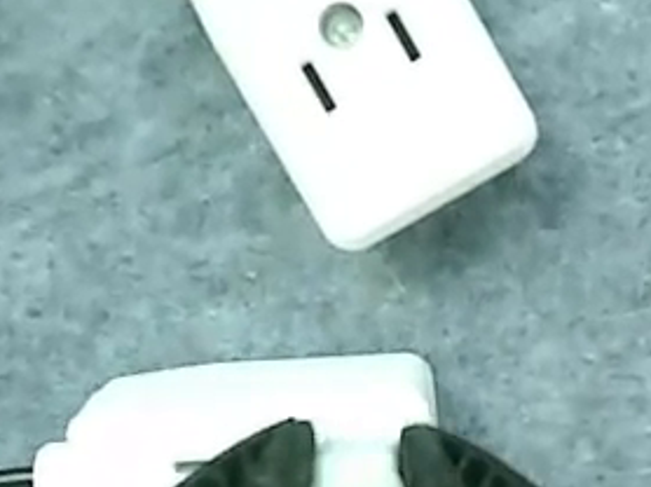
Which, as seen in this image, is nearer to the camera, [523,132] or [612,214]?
[523,132]

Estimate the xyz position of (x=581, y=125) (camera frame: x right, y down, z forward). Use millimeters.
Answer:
(26, -12, 105)

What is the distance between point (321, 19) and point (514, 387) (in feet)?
0.16

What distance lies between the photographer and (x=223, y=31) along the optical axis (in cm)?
8.7

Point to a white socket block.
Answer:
[235, 408]

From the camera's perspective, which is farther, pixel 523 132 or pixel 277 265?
pixel 277 265

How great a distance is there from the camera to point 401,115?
0.284 feet

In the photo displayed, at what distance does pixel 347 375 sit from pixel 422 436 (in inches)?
0.42

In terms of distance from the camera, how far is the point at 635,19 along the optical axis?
10.1 centimetres

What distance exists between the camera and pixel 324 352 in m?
0.12

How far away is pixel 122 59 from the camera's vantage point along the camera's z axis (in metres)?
0.11

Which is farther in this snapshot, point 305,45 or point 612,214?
point 612,214

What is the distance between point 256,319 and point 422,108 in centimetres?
3.8

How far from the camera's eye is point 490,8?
0.335ft

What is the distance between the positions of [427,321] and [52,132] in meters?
0.04

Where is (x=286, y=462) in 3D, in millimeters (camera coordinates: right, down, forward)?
(-4, 23, 109)

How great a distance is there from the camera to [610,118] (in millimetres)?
104

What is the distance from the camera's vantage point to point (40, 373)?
4.72 inches
